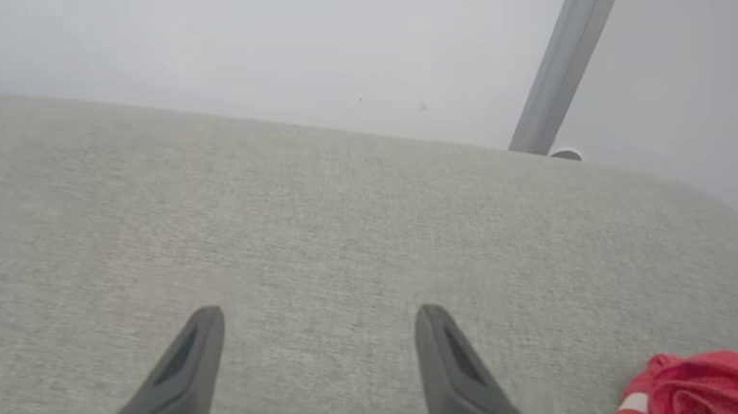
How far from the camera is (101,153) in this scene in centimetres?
27.0

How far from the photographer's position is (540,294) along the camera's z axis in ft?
0.77

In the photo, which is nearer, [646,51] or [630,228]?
[630,228]

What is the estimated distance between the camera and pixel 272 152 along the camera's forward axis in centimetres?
29.9

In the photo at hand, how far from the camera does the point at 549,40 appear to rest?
0.51 meters

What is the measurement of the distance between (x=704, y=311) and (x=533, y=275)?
8.8 cm

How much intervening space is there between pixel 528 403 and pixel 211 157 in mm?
215

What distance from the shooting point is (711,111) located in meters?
0.57

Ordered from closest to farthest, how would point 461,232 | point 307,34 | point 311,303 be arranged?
point 311,303 < point 461,232 < point 307,34

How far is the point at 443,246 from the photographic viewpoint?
250mm

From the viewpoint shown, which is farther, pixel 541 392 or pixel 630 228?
pixel 630 228

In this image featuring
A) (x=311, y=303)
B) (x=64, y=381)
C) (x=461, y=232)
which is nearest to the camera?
(x=64, y=381)

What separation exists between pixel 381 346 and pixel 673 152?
54.8cm

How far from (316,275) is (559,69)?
1.376 ft

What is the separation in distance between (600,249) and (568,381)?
4.12 inches

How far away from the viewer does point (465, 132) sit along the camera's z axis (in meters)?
0.56

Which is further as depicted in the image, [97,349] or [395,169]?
[395,169]

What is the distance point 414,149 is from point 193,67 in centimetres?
29.5

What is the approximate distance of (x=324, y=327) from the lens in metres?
0.19

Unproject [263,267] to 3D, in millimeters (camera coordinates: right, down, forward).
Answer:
(-48, 28, 214)

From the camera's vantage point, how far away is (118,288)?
0.620 feet

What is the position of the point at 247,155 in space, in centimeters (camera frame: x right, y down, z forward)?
(-7.6, -3.3, 29.3)

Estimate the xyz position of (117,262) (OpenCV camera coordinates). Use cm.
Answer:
(-11.3, 2.5, 20.0)
